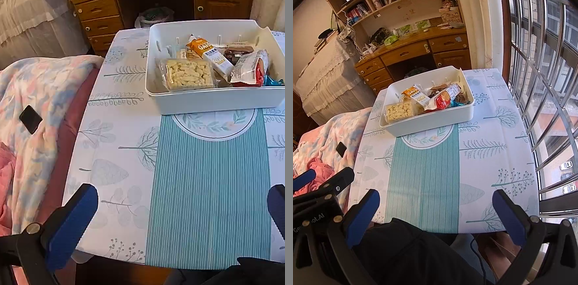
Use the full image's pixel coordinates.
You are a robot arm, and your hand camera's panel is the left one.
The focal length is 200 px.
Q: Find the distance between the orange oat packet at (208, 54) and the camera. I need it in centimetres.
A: 37.5 cm
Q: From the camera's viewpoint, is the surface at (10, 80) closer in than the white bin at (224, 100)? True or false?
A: false
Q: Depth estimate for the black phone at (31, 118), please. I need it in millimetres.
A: 751 mm
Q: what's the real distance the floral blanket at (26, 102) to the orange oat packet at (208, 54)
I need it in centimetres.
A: 78.1 cm
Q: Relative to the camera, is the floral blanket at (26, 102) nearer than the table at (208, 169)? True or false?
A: false
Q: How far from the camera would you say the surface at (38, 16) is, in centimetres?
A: 112.7 cm
